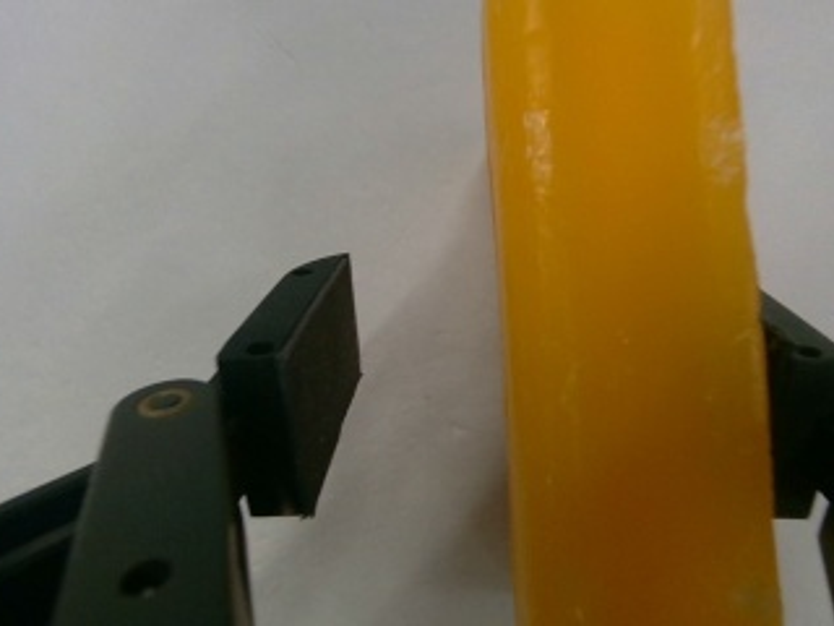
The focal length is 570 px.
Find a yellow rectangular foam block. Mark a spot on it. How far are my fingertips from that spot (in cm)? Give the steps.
Where the fingertips would meet: pixel (496, 288), depth ≈ 10.8 cm
Yellow rectangular foam block: pixel (632, 296), depth ≈ 6.6 cm
Forward = object depth - fingertip depth = 6.6 - 10.8 = -4.2 cm
Right of the fingertips ≈ 1.4 cm
Down from the fingertips ≈ 0.3 cm
Total distance = sqrt(forward^2 + right^2 + down^2) = sqrt((-4.2)^2 + 1.4^2 + 0.3^2) = 4.4 cm
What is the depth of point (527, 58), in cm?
6.7
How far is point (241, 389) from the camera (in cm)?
7.5
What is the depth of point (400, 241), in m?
0.135
